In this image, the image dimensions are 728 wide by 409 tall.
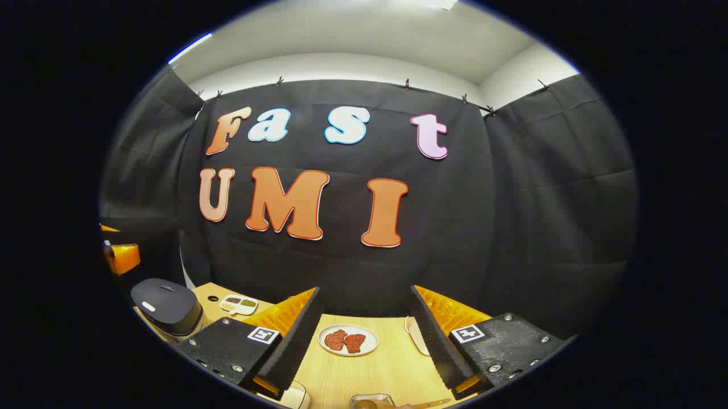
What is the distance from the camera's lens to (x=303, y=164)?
721 millimetres

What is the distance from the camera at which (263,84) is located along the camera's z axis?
2.568 feet

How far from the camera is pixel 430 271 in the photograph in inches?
28.81

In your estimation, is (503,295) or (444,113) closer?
(503,295)

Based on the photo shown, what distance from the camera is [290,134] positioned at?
722 millimetres

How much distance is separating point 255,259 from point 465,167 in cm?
111.4

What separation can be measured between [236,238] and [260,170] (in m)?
0.379

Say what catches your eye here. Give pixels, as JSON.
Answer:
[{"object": "bench", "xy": [375, 368]}]

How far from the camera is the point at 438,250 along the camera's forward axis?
0.737 meters

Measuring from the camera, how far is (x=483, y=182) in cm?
77.6

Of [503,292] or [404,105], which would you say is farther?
[404,105]

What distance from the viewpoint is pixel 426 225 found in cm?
74.4

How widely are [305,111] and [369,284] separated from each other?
951 mm

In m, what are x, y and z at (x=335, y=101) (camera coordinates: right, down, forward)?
(-0.143, -0.601, 0.750)

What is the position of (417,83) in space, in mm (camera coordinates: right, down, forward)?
(370, -991, 953)

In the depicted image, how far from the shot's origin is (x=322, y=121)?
73.6cm

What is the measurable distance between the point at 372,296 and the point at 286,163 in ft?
2.460
